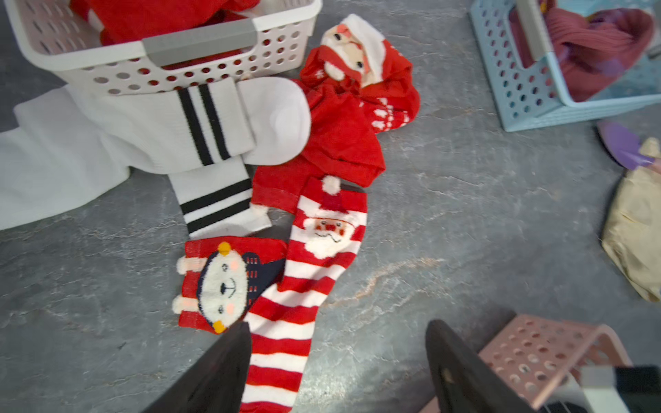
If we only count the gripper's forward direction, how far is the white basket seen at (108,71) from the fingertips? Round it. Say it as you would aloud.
Thirteen centimetres
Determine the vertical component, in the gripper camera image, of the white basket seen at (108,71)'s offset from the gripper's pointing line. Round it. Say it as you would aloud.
Up: nine centimetres
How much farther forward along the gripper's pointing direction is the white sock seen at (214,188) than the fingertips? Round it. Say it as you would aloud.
Fifteen centimetres
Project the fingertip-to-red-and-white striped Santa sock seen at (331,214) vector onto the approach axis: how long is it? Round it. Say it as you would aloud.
Sixteen centimetres
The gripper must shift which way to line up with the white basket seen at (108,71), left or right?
Left
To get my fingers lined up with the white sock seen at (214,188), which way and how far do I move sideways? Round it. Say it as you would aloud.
Left: twelve centimetres
